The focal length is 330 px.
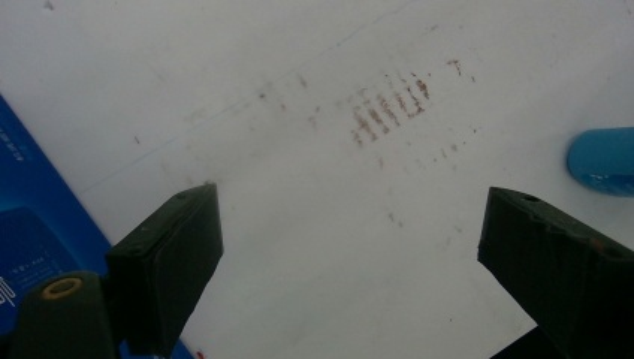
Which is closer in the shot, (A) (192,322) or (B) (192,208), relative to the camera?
(B) (192,208)

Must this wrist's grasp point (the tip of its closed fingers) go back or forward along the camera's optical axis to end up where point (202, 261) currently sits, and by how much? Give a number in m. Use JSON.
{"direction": "back", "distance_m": 0.027}

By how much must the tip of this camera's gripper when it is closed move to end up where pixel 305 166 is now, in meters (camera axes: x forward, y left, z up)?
(0.134, 0.018, 0.017)

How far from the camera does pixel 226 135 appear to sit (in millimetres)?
237

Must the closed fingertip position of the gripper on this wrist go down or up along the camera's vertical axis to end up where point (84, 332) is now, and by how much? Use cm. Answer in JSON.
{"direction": "down", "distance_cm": 1.7}

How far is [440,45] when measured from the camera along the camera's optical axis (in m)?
0.255

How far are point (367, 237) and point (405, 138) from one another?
3.32 inches

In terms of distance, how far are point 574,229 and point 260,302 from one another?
0.742 feet

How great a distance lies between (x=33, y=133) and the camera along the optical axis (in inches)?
8.61

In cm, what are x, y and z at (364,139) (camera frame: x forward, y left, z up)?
(25.2, -3.6, 3.1)

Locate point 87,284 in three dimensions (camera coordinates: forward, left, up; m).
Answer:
(0.062, 0.044, -0.020)

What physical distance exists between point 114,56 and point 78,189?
0.096 meters

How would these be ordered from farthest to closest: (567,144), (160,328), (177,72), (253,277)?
(567,144), (253,277), (177,72), (160,328)

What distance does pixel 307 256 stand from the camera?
255 mm

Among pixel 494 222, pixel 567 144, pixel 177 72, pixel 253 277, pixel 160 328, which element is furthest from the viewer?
pixel 567 144

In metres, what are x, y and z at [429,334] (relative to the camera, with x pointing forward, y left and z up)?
(0.277, -0.097, -0.133)

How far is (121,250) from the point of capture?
64mm

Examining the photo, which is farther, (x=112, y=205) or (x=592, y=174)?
(x=592, y=174)

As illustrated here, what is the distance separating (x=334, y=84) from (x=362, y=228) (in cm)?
11.4

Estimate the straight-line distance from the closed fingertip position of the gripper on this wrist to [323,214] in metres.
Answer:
0.141

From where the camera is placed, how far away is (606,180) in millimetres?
253

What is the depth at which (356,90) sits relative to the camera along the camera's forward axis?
24.8 cm

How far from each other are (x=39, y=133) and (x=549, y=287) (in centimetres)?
28.8

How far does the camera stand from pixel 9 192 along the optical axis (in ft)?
0.567

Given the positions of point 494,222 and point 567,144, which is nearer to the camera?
point 494,222

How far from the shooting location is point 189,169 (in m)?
0.236

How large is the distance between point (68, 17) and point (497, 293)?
393 millimetres
